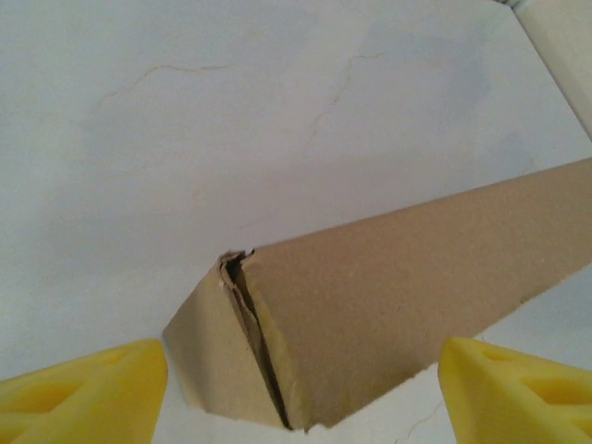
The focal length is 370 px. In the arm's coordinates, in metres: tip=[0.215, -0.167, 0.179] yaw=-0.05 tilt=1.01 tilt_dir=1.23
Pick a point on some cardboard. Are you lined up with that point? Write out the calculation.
Cardboard: at (344, 310)
Going straight down, the gripper lands at: (281, 364)
Offset right in the image ~ 0.020 m
Offset up in the image ~ 0.017 m
Image right, in the arm's axes = (cos(yaw), sin(yaw)) = (cos(-0.05), sin(-0.05)) = (0.999, -0.050)
Image up, in the arm's axes = (-sin(yaw), cos(yaw)) = (0.050, 0.999)
Move = offset right * image right + offset up * image up = 0.020 * (0.999, -0.050) + 0.017 * (0.050, 0.999) = (0.021, 0.016) m
Target = tip + move = (0.215, -0.167) + (0.021, 0.016) = (0.236, -0.151) m
Distance to move = sqrt(0.021**2 + 0.016**2) = 0.026 m
Lined up (within 0.02 m)? 0.026 >= 0.02, so no
